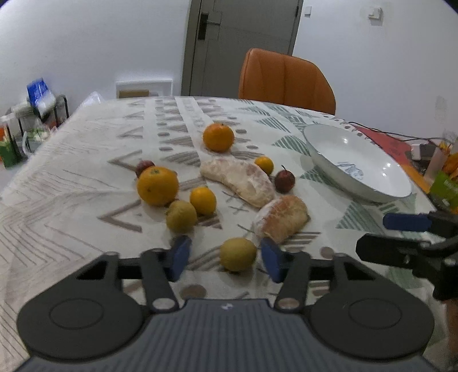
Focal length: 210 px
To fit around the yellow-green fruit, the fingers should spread 0.027 m.
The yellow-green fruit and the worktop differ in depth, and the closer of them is the yellow-green fruit.
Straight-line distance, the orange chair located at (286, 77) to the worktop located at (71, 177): 0.851 m.
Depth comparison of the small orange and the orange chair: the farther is the orange chair.
